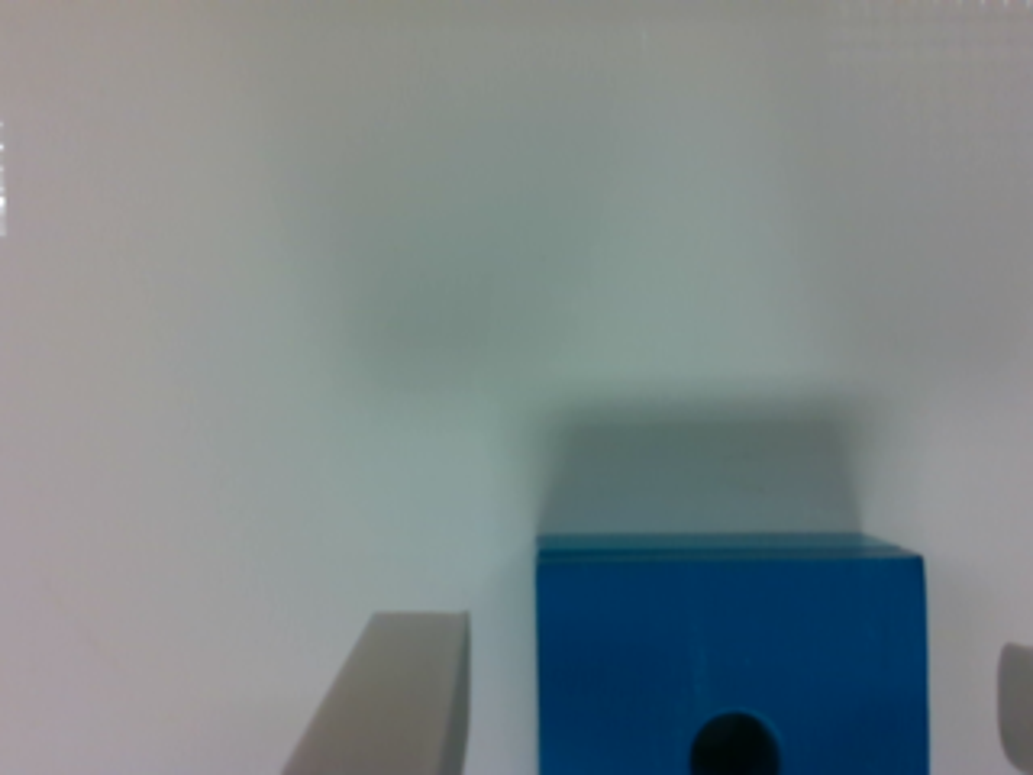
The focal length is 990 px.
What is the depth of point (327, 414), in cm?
20.0
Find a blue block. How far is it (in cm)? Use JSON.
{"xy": [702, 653], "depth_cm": 17.1}
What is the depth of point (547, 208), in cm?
20.0
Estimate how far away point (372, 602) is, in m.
0.200
